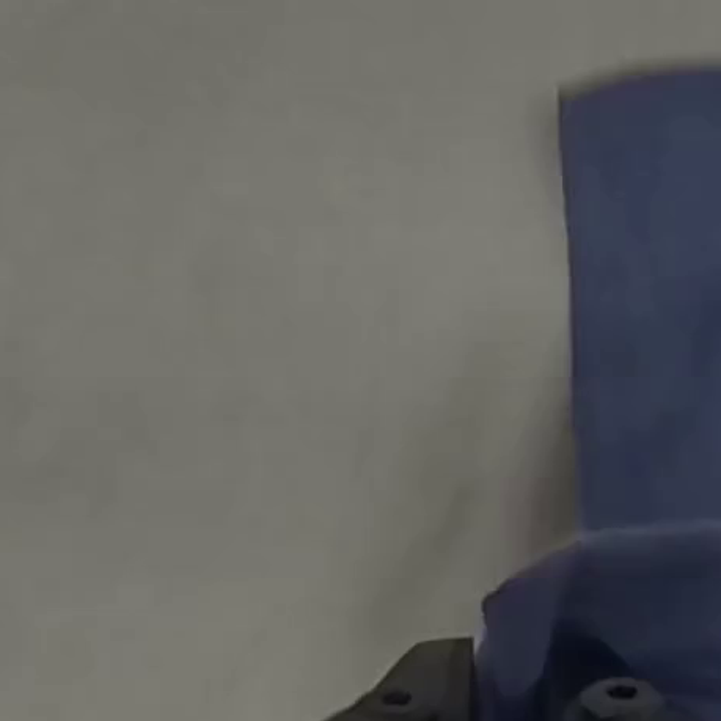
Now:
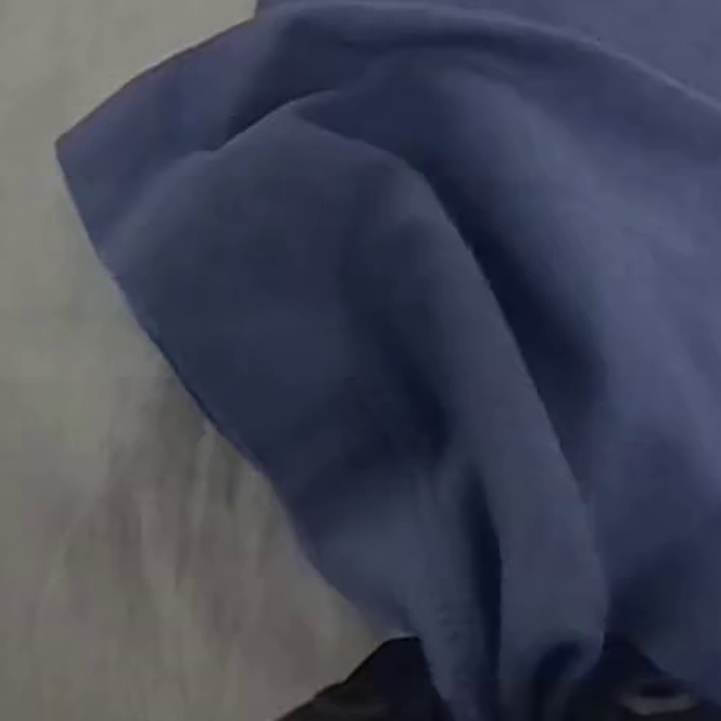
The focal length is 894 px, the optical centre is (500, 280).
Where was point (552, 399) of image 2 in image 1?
out of view
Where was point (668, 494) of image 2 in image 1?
out of view
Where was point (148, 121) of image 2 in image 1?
out of view
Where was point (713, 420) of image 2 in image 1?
out of view
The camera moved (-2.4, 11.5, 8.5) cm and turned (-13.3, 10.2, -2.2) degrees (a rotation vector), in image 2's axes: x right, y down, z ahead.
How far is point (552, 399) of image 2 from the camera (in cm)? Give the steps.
Same point in image 1: out of view, so can't triangulate
Depth by eye ≈ 12.8 cm
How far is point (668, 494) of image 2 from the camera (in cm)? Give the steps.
Same point in image 1: out of view, so can't triangulate
Depth by eye ≈ 12.9 cm
